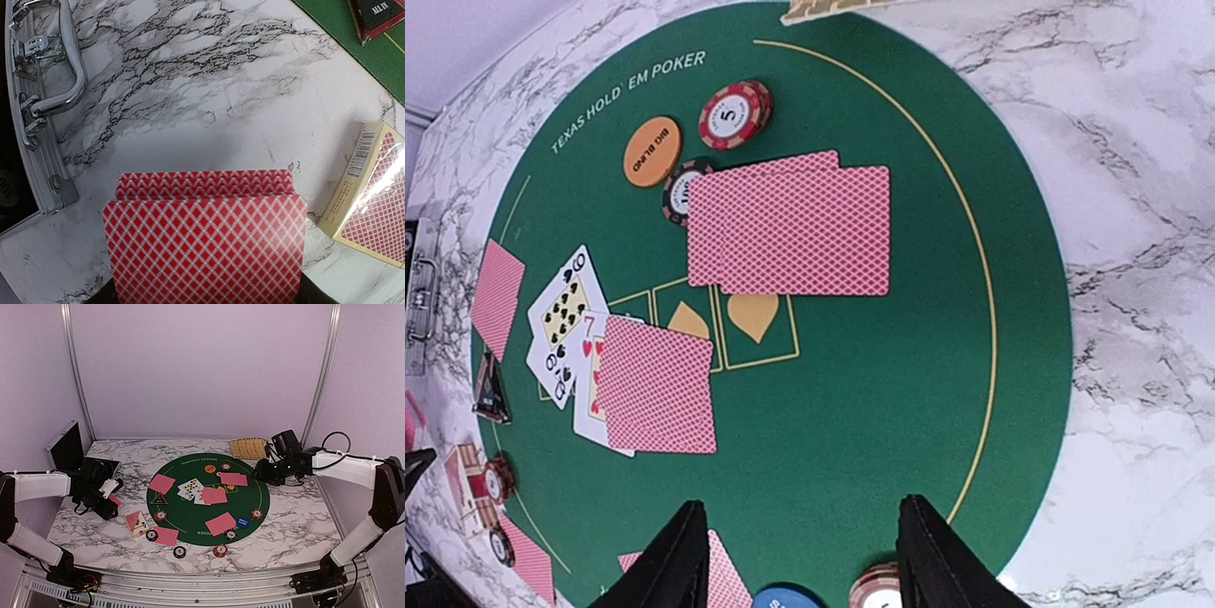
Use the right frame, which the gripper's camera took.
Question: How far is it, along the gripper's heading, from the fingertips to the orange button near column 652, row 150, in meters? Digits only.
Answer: 0.219

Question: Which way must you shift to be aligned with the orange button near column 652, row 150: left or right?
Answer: left

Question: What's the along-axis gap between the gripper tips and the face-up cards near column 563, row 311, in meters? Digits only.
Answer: 0.196

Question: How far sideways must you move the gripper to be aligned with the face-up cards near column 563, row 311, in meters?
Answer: 0.173 left

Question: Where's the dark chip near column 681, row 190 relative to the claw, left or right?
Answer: left

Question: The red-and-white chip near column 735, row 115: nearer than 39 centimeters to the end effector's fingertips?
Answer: Yes.

